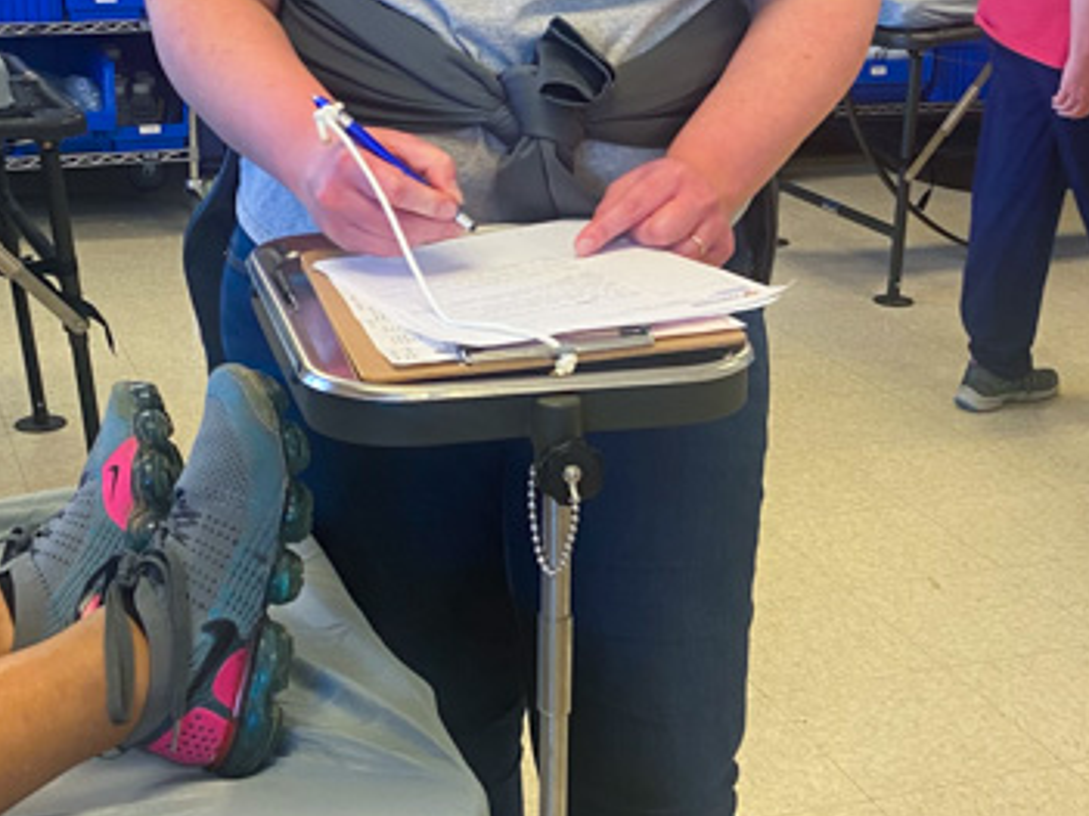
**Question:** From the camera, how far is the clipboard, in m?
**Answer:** about 1.36m

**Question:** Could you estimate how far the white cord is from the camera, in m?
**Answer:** about 1.51m

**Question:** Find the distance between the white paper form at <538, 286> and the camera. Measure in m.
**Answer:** about 1.50m

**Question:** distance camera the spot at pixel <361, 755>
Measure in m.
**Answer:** about 1.60m

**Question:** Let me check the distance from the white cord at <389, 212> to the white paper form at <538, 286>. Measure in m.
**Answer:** about 0.10m

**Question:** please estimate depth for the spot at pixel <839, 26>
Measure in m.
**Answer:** about 1.73m

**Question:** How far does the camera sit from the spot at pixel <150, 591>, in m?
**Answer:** about 1.61m

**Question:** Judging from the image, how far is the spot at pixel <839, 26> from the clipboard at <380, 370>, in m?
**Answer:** about 0.53m

